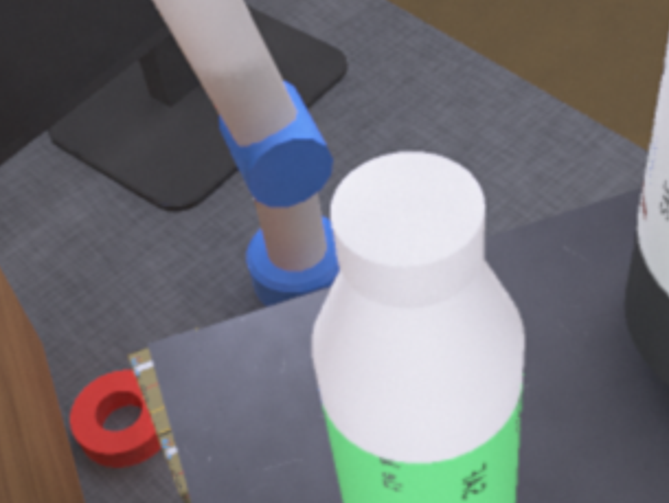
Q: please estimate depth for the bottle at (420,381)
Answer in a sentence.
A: As far as I can tell, the bottle at (420,381) is 224 mm from the camera.
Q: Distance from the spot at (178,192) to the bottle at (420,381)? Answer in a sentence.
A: From the bottle at (420,381) to the spot at (178,192) it is 652 mm.
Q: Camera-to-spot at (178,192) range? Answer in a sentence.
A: The distance between the lens and the spot at (178,192) is 857 mm.
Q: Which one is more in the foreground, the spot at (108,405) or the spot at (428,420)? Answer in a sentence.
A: Of the spot at (108,405) and the spot at (428,420), the shallower in depth is the spot at (428,420).
